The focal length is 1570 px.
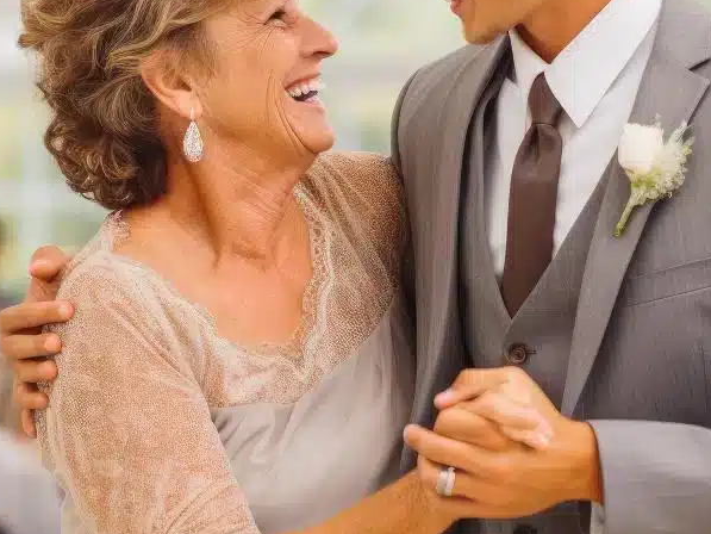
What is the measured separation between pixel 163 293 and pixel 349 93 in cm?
698

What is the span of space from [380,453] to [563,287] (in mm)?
389

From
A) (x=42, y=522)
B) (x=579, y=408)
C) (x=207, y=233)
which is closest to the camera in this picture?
(x=579, y=408)

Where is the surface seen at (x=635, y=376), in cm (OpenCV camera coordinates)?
(32, 12, 177)

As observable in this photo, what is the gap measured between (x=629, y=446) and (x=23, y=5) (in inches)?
42.3

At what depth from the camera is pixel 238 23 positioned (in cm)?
204

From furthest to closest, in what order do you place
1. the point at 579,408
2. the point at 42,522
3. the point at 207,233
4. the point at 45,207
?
the point at 45,207, the point at 42,522, the point at 207,233, the point at 579,408

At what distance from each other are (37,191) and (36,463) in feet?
14.2

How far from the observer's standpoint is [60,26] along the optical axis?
206 centimetres

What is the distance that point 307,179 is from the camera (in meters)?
2.26

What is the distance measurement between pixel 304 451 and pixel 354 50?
6.94m

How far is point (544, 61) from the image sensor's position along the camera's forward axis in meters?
1.95

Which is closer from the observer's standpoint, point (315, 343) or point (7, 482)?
point (315, 343)

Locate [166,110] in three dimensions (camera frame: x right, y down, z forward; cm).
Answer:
(-25, -21, 210)

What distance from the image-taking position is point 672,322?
1.75 m

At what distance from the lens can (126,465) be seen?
1865 mm

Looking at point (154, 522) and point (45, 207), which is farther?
point (45, 207)

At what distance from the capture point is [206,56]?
2044mm

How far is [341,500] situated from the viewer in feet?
6.63

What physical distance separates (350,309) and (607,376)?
1.52 feet

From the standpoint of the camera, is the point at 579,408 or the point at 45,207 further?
the point at 45,207

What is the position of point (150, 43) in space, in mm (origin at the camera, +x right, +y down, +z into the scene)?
(-262, -286, 2015)

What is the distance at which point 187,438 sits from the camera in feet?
6.15
